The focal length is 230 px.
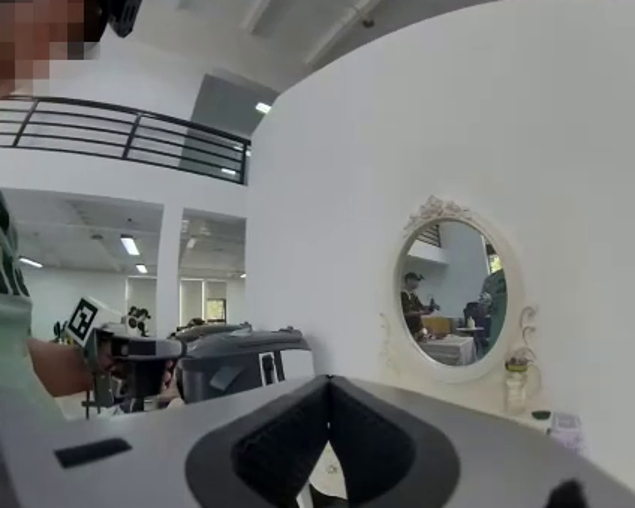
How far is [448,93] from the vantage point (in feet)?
2.59

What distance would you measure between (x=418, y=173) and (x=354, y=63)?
1.15 m

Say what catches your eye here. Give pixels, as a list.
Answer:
- mirror (453,295)

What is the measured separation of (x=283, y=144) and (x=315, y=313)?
5.514 ft

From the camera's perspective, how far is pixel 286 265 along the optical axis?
71.79 inches

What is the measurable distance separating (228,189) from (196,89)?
2.08m

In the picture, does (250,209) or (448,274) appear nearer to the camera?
(448,274)

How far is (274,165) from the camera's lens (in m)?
2.28

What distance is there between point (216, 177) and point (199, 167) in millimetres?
345

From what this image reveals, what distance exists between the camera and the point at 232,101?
3829 millimetres

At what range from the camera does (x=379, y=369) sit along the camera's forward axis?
95.1 centimetres

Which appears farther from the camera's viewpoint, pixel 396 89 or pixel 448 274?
pixel 396 89

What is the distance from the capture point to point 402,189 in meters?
0.96

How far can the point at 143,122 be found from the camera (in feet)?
8.06

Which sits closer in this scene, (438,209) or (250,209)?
(438,209)

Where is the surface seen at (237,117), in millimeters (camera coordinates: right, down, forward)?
(-1563, -2649, 3985)

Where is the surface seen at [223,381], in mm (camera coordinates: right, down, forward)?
(-396, 522, 826)

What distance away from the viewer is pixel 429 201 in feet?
2.71
